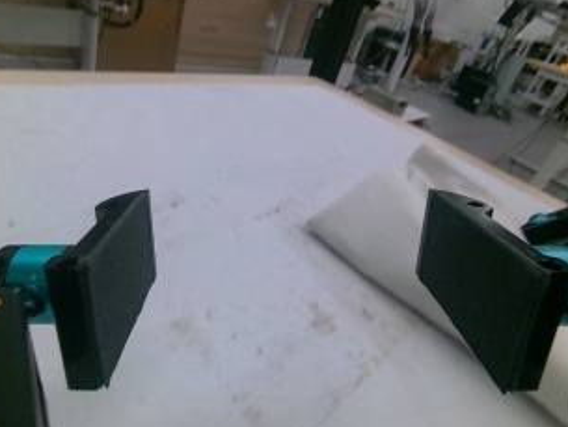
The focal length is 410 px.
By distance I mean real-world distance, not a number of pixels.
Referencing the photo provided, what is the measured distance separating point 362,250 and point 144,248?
0.679 ft

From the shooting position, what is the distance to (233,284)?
0.219 m

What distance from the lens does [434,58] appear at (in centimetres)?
419.6

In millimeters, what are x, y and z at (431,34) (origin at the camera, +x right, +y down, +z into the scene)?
(1291, -1584, 3671)

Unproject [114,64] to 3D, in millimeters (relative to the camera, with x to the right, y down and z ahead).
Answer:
(-913, -802, 2097)

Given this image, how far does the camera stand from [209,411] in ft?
0.511

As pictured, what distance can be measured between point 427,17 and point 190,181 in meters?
3.880

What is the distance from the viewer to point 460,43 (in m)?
4.093

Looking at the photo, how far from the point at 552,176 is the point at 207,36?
238.0cm

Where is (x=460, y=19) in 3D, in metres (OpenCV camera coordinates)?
(1.669, -1.842, 3.959)

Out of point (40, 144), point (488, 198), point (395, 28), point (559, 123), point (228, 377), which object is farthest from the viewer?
point (559, 123)

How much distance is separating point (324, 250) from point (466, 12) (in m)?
4.461

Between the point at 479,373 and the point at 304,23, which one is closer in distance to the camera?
the point at 479,373

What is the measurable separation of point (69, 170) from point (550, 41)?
489.7cm

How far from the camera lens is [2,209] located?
0.689ft

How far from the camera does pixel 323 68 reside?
4.846ft

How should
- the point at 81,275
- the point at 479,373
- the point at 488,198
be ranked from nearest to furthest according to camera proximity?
the point at 81,275 → the point at 479,373 → the point at 488,198

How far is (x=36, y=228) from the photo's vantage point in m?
0.207

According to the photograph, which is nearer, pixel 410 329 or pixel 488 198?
pixel 410 329

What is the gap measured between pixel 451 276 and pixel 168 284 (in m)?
0.148

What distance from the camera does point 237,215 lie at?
10.96 inches

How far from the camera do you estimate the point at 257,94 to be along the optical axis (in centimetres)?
52.9

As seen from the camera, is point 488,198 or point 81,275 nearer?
point 81,275
